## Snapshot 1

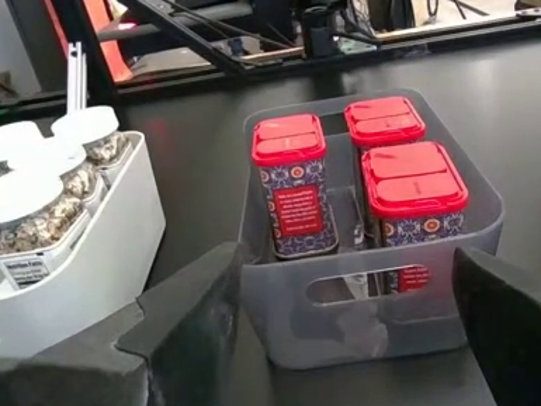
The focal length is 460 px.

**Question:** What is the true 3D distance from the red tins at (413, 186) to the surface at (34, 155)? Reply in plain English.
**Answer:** The distance of the red tins at (413, 186) from the surface at (34, 155) is about 9.5 in.

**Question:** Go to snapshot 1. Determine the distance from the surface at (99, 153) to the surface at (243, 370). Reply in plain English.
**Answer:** The segment joining the surface at (99, 153) and the surface at (243, 370) has a length of 7.3 in.

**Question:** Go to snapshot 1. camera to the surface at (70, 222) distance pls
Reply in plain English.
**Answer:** Seen from the camera, the surface at (70, 222) lies at a depth of 11.0 in.

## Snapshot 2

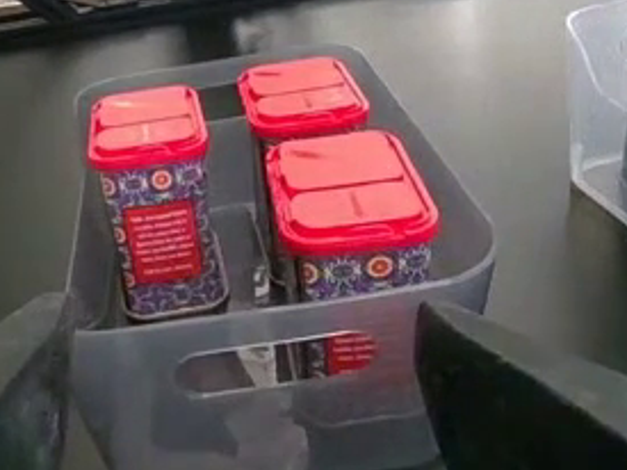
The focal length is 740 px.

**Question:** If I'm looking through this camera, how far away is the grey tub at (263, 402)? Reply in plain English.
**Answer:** The estimated depth of the grey tub at (263, 402) from the camera is 9.2 in.

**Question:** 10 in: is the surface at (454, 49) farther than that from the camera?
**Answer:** yes

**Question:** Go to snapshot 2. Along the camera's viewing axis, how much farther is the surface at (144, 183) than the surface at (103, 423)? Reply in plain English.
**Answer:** Along the optical axis, the surface at (144, 183) is offset behind the surface at (103, 423) by 2.5 in.

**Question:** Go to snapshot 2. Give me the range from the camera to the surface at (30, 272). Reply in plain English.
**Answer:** The camera sees the surface at (30, 272) at a depth of 14.9 in.

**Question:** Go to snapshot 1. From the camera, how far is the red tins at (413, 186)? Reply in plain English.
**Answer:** The camera sees the red tins at (413, 186) at a depth of 9.1 in.

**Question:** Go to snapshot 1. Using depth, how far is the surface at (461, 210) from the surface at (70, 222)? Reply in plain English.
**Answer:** distance from the surface at (461, 210) to the surface at (70, 222) is roughly 8.7 in

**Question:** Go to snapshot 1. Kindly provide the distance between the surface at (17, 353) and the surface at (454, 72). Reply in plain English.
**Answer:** The straight-line distance between the surface at (17, 353) and the surface at (454, 72) is 23.6 in.

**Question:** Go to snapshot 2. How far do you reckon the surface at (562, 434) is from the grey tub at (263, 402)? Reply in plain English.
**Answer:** The estimated distance from the grey tub at (263, 402) to the surface at (562, 434) is 6.4 in.

